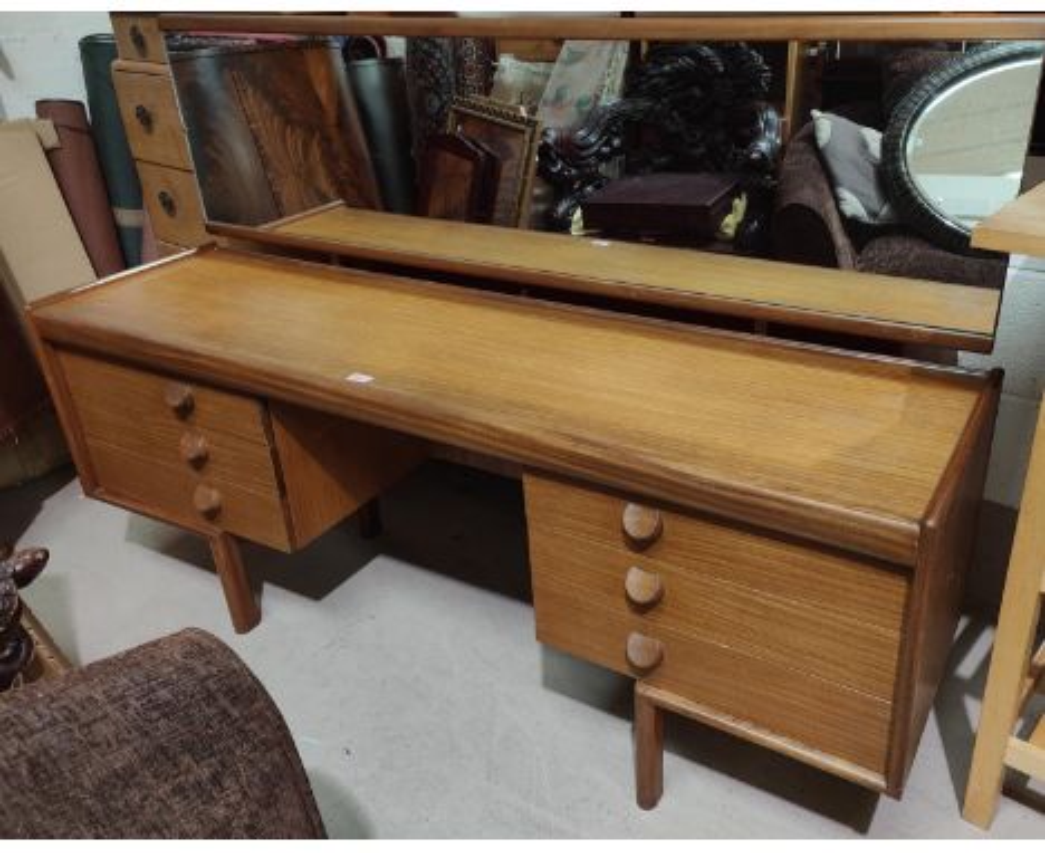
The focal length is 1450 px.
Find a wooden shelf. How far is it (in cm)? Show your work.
Position in the image: (650, 278)
Edges: (208, 224), (992, 324)
Apparent size = √((992 - 208)² + (324 - 224)²) = 790 px
Real size ≈ 133.7 cm
Depth = focal length × real size / apparent size = 1450 × 133.7 / 790 = 245.4 cm
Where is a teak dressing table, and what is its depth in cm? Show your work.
Position in the image: (615, 449)
Edges: (32, 322), (956, 590)
Apparent size = √((956 - 32)² + (590 - 322)²) = 962 px
Real size ≈ 140.9 cm
Depth = focal length × real size / apparent size = 1450 × 140.9 / 962 = 212.4 cm
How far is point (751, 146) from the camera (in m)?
2.483
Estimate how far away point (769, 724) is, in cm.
205.5
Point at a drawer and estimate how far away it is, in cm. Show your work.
Position in the image: (729, 552)
Edges: (528, 499), (903, 601)
Apparent size = √((903 - 528)² + (601 - 499)²) = 389 px
Real size ≈ 52.6 cm
Depth = focal length × real size / apparent size = 1450 × 52.6 / 389 = 196.1 cm
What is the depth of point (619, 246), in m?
2.615
